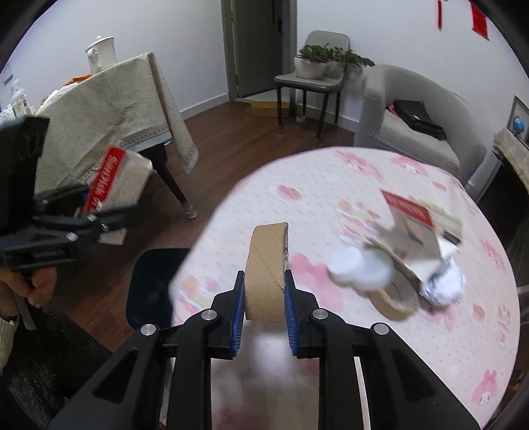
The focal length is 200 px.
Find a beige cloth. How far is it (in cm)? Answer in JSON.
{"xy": [125, 106], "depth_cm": 38.6}
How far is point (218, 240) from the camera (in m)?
0.190
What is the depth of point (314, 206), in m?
0.216
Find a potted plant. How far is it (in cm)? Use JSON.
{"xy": [309, 63], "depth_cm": 96.3}
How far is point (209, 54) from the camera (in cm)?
147.4
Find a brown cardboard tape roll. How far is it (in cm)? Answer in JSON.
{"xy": [267, 262], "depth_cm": 11.8}
